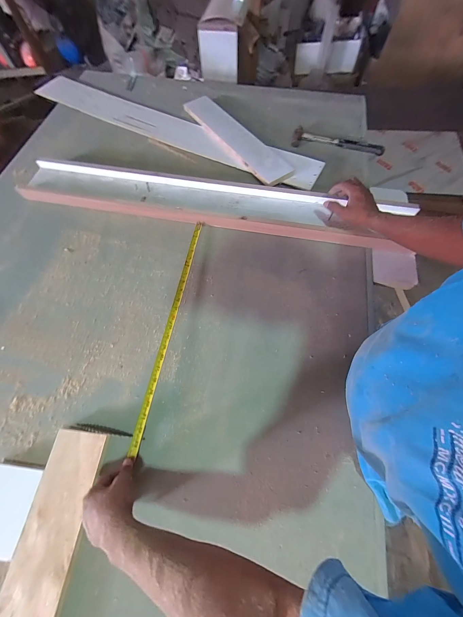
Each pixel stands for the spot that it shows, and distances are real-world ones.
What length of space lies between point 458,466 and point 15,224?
110.0 centimetres

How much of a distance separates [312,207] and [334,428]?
0.60 metres

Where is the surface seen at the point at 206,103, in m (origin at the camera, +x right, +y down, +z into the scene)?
(-0.095, -0.791, 0.897)

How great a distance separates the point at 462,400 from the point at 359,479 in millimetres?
379

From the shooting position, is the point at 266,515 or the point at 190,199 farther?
the point at 190,199

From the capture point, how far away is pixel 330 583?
0.633ft

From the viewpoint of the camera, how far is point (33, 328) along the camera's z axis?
59.7cm

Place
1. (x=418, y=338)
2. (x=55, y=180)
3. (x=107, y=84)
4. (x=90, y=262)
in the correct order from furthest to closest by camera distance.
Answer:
(x=107, y=84) → (x=55, y=180) → (x=90, y=262) → (x=418, y=338)

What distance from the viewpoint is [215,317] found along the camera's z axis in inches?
23.29

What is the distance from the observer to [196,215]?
0.68 meters

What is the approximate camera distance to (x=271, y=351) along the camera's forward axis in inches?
21.91

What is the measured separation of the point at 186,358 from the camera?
556mm

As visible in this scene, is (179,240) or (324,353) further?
(179,240)

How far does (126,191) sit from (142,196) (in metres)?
0.06

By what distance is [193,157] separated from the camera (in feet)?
2.72

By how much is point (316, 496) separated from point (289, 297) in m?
0.43

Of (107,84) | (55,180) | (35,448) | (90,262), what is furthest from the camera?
(107,84)

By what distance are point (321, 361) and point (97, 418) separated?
518 mm

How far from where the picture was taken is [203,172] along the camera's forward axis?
2.668 ft

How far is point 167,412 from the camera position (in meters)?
0.51

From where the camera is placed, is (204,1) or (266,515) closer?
(266,515)

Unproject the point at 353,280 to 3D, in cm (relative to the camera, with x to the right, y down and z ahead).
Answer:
(33.0, -7.6, 62.9)

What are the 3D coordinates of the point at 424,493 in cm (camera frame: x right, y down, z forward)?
(16.1, 15.4, 19.4)
